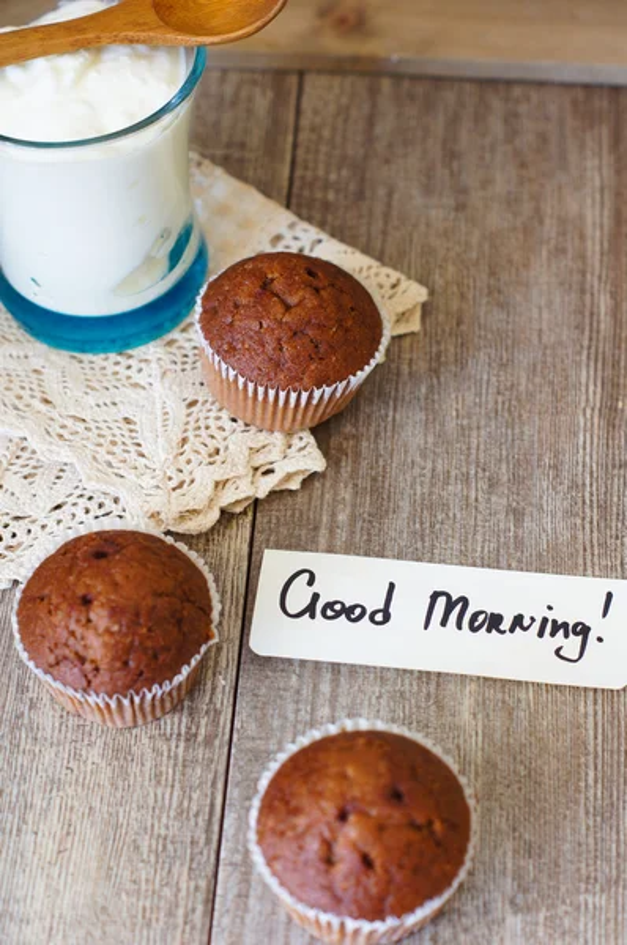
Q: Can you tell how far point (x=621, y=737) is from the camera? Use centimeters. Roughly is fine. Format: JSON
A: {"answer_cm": 59}
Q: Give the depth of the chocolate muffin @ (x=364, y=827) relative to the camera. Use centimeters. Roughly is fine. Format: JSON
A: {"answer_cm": 51}
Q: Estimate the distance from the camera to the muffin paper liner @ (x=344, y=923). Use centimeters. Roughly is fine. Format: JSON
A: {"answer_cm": 52}
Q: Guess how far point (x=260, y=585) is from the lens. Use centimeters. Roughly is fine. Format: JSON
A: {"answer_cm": 61}
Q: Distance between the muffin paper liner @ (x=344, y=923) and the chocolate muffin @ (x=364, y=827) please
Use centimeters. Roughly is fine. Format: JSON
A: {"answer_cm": 3}
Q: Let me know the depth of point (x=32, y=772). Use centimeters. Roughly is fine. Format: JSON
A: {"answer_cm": 58}
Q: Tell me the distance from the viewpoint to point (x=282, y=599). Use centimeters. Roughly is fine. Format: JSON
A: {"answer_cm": 61}
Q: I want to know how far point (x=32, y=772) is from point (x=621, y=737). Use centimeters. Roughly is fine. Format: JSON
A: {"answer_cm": 20}
